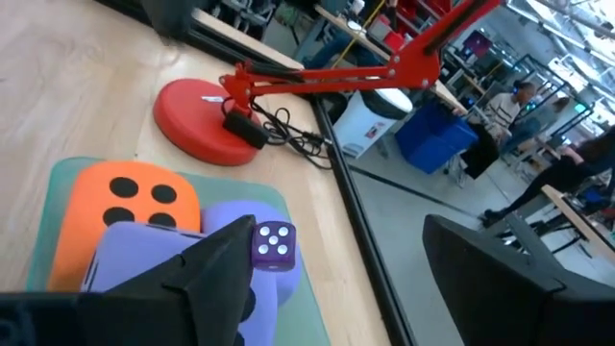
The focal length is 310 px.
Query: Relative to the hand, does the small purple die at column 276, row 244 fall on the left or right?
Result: Left.
